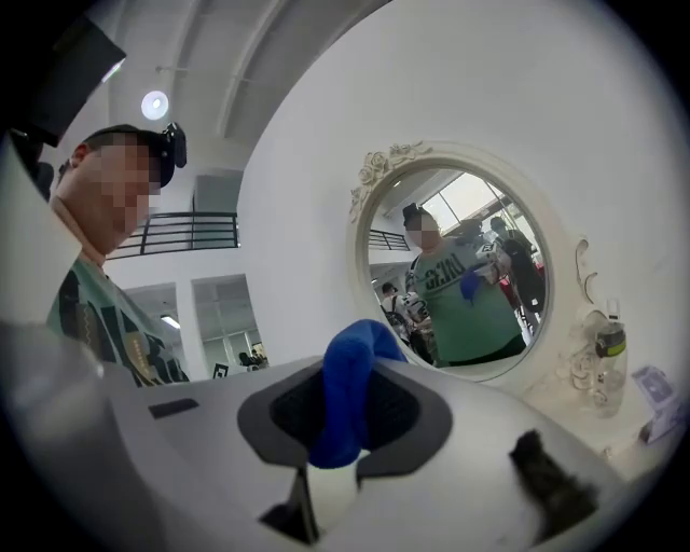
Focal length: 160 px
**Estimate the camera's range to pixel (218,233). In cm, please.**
I'd estimate 250.0 cm.

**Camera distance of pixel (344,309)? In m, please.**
About 0.643 m.

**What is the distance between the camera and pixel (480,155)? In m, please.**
Roughly 0.239 m.

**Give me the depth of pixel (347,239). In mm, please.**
535 mm, roughly.

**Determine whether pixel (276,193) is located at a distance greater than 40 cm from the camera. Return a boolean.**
True

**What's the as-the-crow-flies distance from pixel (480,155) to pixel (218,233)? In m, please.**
~3.528 m

